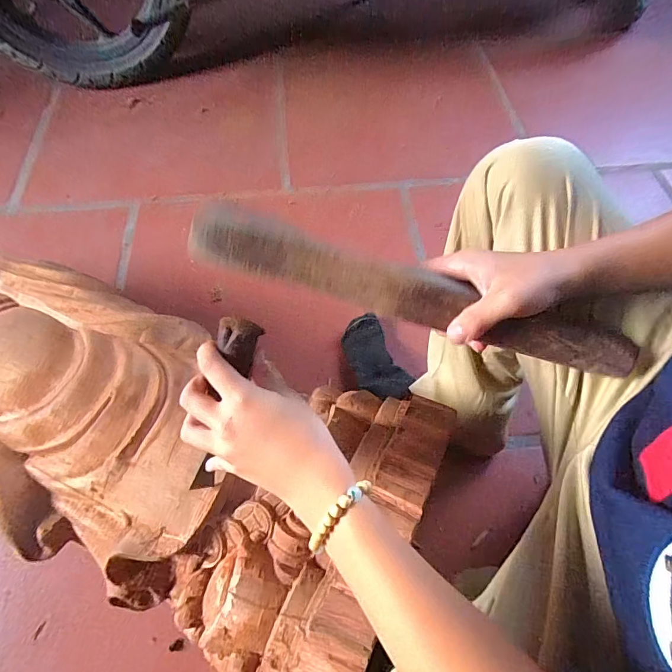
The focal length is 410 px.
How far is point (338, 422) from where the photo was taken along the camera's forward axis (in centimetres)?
36.9

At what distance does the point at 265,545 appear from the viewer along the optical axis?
319 millimetres

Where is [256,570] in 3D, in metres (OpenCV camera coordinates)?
(-0.059, 0.176, 0.306)

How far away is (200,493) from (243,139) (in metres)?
0.860

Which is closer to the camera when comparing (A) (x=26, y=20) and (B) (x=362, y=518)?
(B) (x=362, y=518)

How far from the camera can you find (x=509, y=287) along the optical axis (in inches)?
10.56

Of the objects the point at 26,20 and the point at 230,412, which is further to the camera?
the point at 26,20

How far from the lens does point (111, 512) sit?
14.18 inches

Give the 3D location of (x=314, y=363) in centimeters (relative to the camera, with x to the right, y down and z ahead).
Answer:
(-3.1, 4.1, 60.3)

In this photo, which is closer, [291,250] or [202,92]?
[291,250]

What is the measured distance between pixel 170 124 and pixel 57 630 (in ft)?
3.094

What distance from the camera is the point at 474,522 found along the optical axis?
513 mm

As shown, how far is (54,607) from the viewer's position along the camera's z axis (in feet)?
1.517

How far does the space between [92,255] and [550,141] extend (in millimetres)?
737

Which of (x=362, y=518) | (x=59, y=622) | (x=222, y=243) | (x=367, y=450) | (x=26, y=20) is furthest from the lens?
(x=26, y=20)

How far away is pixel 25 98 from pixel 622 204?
1.323 m

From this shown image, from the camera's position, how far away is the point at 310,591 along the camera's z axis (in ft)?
0.966

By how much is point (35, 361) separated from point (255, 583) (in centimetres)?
31.4

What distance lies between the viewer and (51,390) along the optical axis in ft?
1.333

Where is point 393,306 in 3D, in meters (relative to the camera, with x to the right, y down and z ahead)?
(0.039, -0.020, 0.278)

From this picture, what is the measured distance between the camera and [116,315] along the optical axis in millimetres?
464

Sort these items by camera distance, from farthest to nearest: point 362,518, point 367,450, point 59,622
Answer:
point 59,622 > point 367,450 > point 362,518

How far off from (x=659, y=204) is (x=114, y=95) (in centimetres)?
123.6
